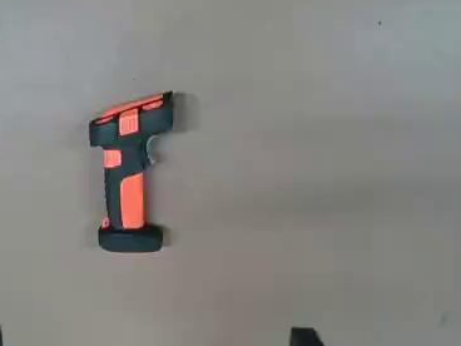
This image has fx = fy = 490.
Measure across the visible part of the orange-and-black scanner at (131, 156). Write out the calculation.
Real span ~ 18.4 cm
Endpoints: (131, 102), (131, 251)
Apparent span = 251 - 102 = 149 px
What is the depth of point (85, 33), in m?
0.583
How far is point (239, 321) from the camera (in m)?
0.641
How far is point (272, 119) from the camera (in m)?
0.595
